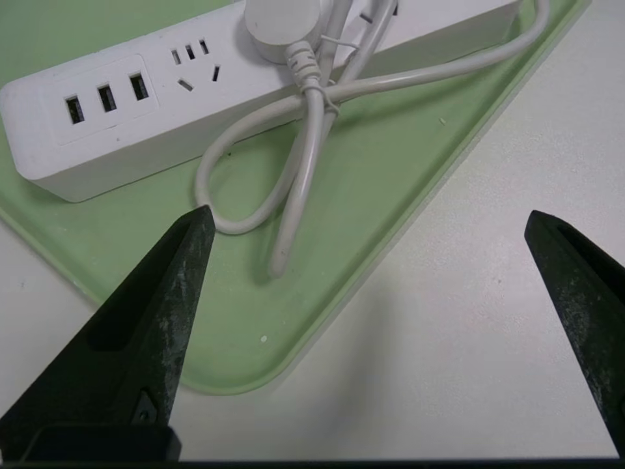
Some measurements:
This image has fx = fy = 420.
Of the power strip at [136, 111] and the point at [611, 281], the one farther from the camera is the power strip at [136, 111].
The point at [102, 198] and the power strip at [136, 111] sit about 0.05 meters from each other.
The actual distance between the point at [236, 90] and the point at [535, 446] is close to 0.20 meters.
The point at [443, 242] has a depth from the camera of 0.19 meters.
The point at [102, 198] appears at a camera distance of 0.20 meters.
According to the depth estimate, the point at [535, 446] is 0.17 meters from the camera.
